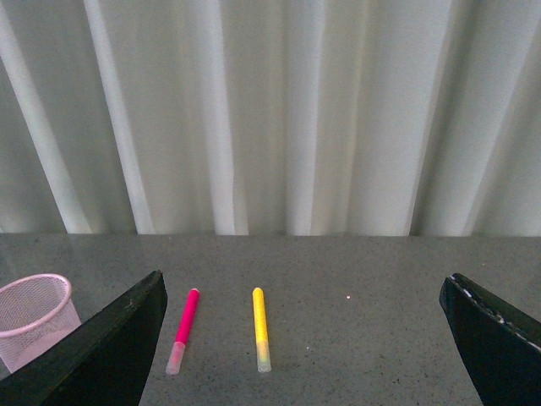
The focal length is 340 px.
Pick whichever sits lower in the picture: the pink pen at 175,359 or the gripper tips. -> The pink pen at 175,359 is lower in the picture.
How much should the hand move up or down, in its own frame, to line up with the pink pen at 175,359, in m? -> Go 0.293 m down.
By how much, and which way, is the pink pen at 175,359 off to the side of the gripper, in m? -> Looks like 0.124 m to the left.
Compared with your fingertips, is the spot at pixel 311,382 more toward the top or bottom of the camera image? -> The spot at pixel 311,382 is nearer the bottom of the camera image than the fingertips.
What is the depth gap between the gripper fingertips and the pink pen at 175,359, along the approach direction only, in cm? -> I'd say 18.3 cm.
